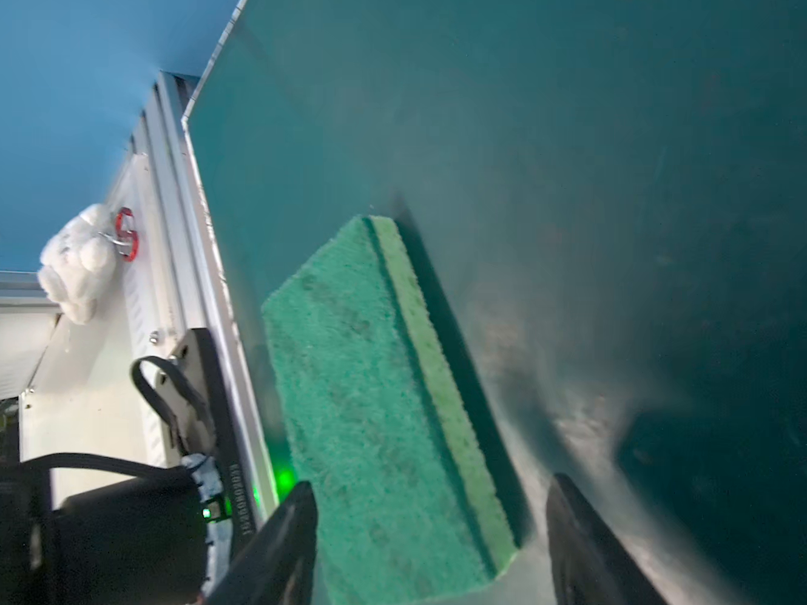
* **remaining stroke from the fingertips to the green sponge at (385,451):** 4 centimetres
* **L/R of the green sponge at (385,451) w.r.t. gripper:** left
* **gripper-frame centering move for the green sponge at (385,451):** 1 centimetre to the left, 2 centimetres down
